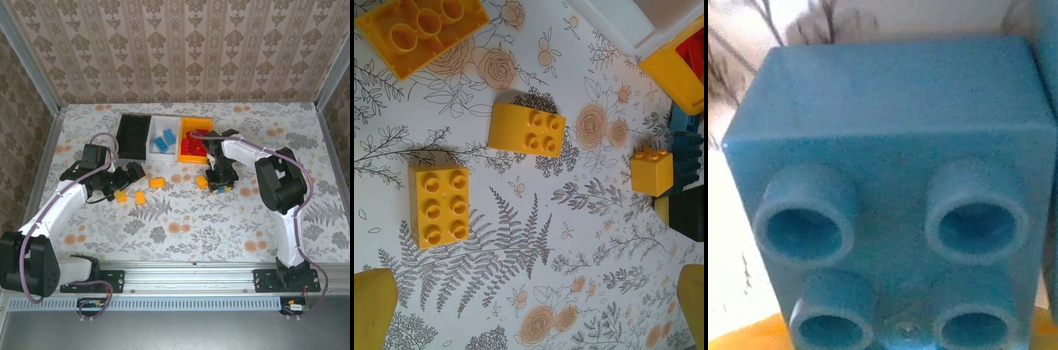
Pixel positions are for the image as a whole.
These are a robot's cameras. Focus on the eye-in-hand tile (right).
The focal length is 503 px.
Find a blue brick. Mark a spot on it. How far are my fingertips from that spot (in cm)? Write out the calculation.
Where the fingertips would meet: pixel (914, 329), depth ≈ 9.3 cm
Blue brick: pixel (898, 215), depth ≈ 5.2 cm
Ahead = object depth − fingertip depth = 5.2 − 9.3 = -4.1 cm
Right of the fingertips ≈ -0.2 cm
Down from the fingertips ≈ -2.7 cm
Total distance = √(ahead² + right² + down²) = √((-4.1)² + (-0.2)² + (-2.7)²) = 4.9 cm
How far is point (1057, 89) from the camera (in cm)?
4.5
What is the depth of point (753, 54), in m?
0.065
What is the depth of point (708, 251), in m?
0.088
